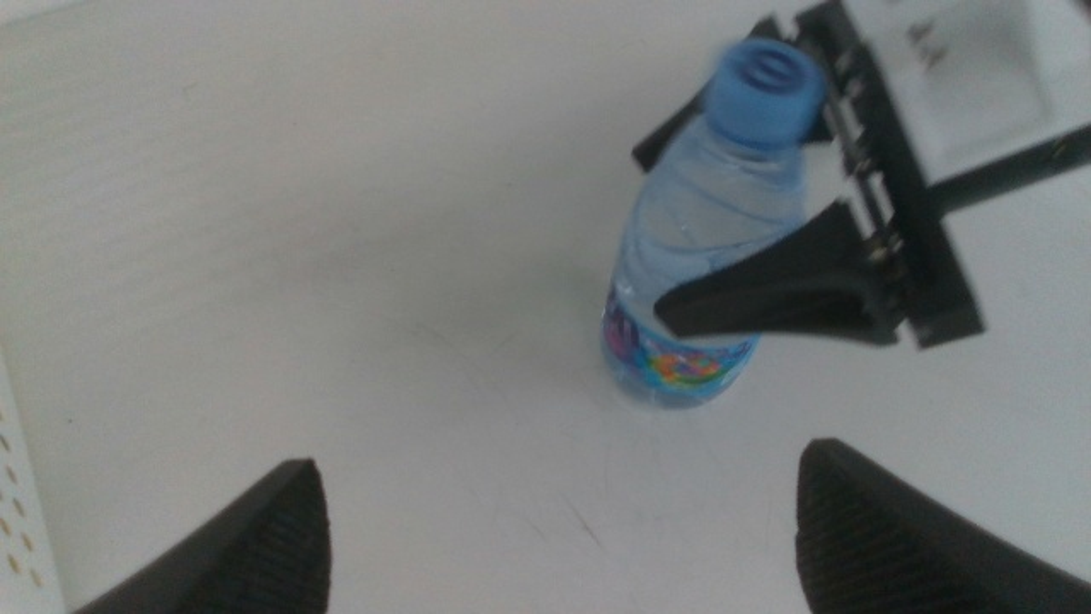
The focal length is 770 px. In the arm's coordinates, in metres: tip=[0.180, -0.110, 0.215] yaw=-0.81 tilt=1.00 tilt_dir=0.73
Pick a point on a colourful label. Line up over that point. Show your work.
Colourful label: pixel (677, 362)
Going straight down, the gripper lands: below the image
Offset right in the image ~ 0.049 m
Offset up in the image ~ 0.105 m
Image right, in the arm's axes = (cos(yaw), sin(yaw)) = (cos(-0.81), sin(-0.81)) = (0.689, -0.724)
Image up, in the arm's axes = (-sin(yaw), cos(yaw)) = (0.724, 0.689)
Move = offset right * image right + offset up * image up = 0.049 * (0.689, -0.724) + 0.105 * (0.724, 0.689) = (0.110, 0.037) m
New position = tip + move = (0.180, -0.110) + (0.110, 0.037) = (0.290, -0.073) m
Length of the move = sqrt(0.110**2 + 0.037**2) = 0.116 m
Lined up before the move (within 0.02 m)? 0.116 >= 0.02, so no
